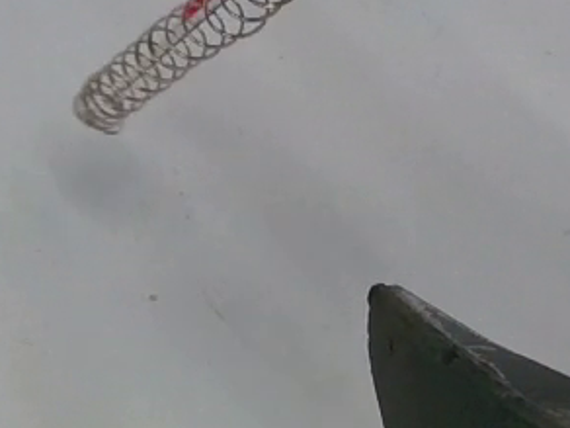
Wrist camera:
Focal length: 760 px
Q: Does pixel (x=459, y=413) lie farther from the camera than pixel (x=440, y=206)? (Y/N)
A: N
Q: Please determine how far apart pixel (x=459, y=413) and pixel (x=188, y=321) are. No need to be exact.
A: around 30 cm
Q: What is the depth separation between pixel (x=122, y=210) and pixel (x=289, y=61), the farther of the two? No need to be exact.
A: around 10 cm
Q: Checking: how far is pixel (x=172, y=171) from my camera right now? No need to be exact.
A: around 45 cm
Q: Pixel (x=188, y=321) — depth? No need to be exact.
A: around 40 cm
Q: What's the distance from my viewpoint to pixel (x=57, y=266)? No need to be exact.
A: around 40 cm
